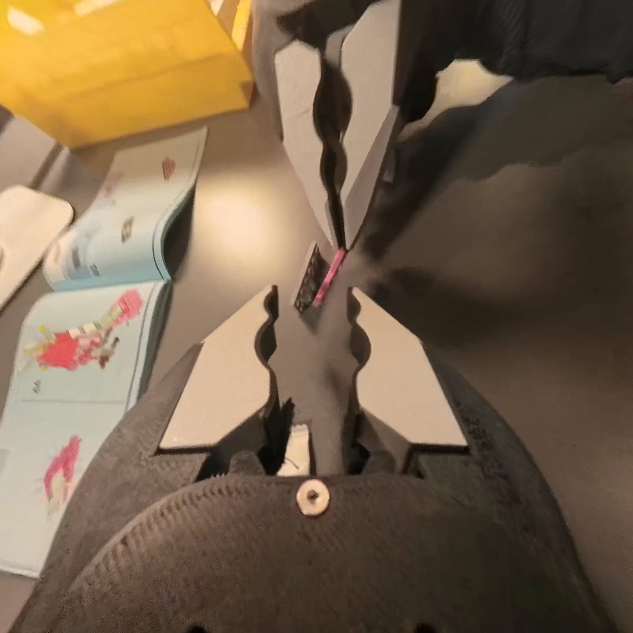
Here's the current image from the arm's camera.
d(the spot at (x=361, y=261), the dark studded plate at (x=309, y=278)) - 1.5 inches
the yellow box at (x=113, y=65) or the open booklet at (x=85, y=324) in front - the open booklet
which nearer the dark studded plate at (x=309, y=278) or the spot at (x=436, y=365) - the spot at (x=436, y=365)
the spot at (x=216, y=89) z-depth - 10.6 inches
range to the spot at (x=298, y=376) - 6.6 inches
the spot at (x=361, y=261) camera distance - 7.4 inches
sensor-to-spot at (x=626, y=475) distance - 4.6 inches
